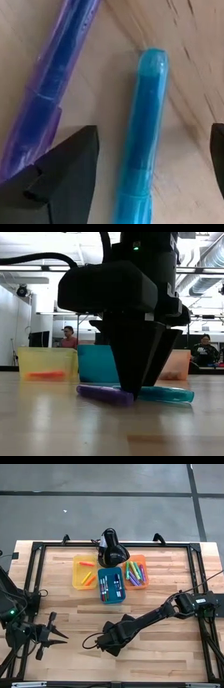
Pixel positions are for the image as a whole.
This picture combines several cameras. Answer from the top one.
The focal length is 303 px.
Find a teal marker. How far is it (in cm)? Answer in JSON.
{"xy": [138, 140], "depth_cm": 10.6}
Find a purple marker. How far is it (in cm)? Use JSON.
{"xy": [56, 61], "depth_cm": 9.6}
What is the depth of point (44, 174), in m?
0.07
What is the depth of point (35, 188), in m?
0.06
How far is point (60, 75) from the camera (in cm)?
9.8
